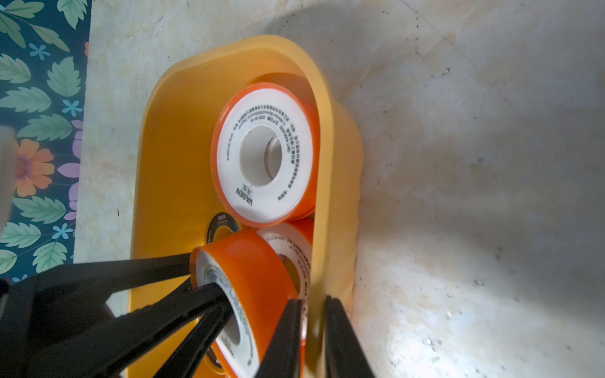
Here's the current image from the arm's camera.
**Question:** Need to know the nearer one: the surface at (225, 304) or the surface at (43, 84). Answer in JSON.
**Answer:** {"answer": "surface at (225, 304)"}

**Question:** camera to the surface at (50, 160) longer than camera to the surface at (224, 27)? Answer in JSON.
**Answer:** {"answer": true}

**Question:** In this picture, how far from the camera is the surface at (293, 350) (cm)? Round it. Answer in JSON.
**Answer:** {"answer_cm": 7}

